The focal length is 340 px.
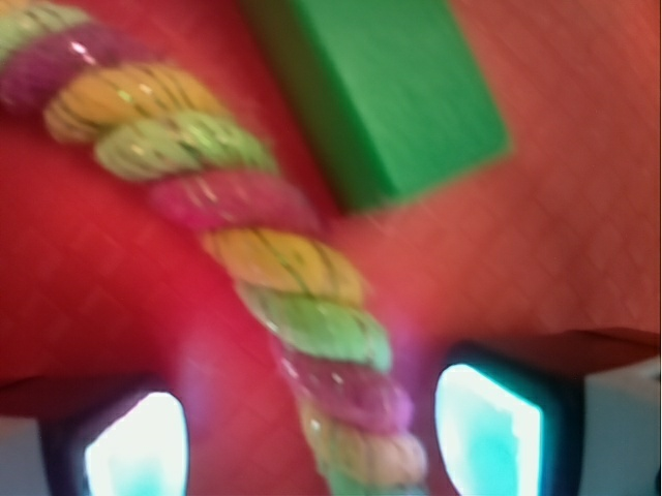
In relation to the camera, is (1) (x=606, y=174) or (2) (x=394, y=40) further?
(1) (x=606, y=174)

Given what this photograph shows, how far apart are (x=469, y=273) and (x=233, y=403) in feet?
0.243

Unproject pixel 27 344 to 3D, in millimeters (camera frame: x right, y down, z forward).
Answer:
(-70, 22, 77)

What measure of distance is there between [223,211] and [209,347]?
0.036 m

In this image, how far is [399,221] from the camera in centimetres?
9.3

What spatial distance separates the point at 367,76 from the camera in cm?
6.9

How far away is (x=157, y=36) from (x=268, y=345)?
8.0 cm

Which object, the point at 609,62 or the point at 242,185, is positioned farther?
the point at 609,62

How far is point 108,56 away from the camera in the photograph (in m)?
0.066

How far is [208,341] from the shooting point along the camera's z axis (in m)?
0.084

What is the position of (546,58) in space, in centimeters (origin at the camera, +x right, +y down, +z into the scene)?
(7.3, -6.1, 9.9)

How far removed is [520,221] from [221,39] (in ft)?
0.317

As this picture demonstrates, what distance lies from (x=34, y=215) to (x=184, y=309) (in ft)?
0.137

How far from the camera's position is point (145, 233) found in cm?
8.0

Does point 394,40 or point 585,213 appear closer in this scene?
point 394,40

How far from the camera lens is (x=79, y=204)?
0.077m

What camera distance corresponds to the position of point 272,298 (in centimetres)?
7.4

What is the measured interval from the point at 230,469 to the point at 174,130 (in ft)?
0.275

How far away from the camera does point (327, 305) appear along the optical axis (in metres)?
0.072

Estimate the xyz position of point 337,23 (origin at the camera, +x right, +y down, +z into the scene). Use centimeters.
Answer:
(0.5, -4.7, 6.7)

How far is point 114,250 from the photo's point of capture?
80 millimetres
